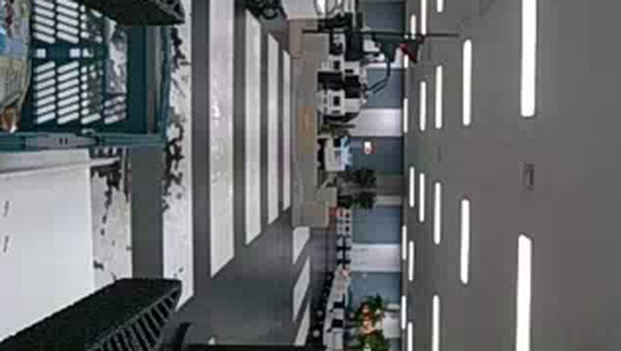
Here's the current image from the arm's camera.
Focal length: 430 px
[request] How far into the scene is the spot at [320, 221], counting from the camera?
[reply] ~6.70 m
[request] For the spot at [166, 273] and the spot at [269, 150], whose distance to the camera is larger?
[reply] the spot at [269, 150]
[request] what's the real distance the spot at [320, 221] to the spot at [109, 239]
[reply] ~4.87 m
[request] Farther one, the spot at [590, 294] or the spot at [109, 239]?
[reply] the spot at [590, 294]
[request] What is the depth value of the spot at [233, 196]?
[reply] ~3.74 m
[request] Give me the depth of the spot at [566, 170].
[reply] ~3.12 m
